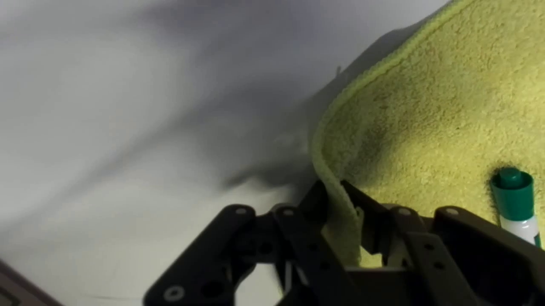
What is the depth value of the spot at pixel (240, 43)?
13.5 centimeters

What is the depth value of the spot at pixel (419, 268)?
8.7 centimeters

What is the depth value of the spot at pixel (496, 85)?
15.6 centimeters

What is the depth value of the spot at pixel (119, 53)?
13.2 centimeters

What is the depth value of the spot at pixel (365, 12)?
13.7 centimeters

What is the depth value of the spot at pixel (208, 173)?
15.9 centimeters

